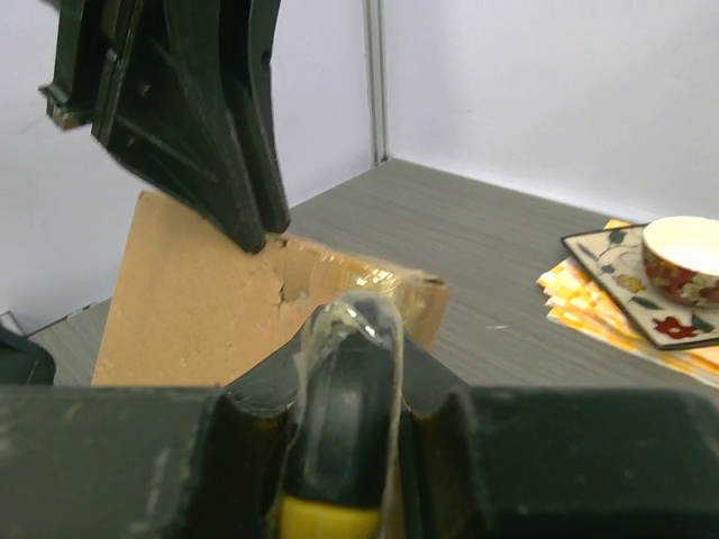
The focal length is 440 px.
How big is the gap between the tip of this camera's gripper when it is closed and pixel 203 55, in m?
0.111

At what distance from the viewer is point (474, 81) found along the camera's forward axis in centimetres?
76.4

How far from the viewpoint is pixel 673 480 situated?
0.100 ft

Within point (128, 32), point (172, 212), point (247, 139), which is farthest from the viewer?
point (172, 212)

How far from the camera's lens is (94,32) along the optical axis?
6.46 inches

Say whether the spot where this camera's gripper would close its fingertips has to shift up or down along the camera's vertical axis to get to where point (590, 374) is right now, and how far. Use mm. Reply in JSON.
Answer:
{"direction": "down", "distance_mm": 86}

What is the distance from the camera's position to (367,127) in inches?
36.81

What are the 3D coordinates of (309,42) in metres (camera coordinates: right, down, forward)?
(-0.089, -0.393, 0.757)

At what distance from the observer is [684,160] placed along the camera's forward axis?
1.982ft

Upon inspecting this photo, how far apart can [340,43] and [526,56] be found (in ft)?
1.082

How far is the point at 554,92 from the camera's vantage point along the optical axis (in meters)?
0.682

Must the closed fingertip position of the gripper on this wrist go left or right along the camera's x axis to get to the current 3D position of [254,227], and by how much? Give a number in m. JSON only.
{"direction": "left", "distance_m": 0.046}

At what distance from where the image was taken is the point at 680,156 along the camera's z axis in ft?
1.988

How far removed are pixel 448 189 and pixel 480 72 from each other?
203 millimetres

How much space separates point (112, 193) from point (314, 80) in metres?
0.395

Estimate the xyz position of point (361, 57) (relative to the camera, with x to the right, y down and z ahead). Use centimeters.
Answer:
(0.0, -41.1, 85.1)

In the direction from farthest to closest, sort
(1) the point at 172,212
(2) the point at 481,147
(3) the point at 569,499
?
(2) the point at 481,147 → (1) the point at 172,212 → (3) the point at 569,499

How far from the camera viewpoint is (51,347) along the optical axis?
52.2 centimetres

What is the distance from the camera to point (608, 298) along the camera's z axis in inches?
19.03

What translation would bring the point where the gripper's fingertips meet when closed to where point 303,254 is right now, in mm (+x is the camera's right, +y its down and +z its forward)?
(-23, -25, 49)

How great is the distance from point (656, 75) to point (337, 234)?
490 mm

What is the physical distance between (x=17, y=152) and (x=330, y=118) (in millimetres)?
507

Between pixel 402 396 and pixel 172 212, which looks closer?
pixel 402 396

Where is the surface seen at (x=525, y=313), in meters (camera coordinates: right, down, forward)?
(0.190, 0.052, 0.509)

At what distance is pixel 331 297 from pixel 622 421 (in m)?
0.159

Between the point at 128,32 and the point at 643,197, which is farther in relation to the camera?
the point at 643,197

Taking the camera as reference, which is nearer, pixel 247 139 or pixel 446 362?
pixel 247 139
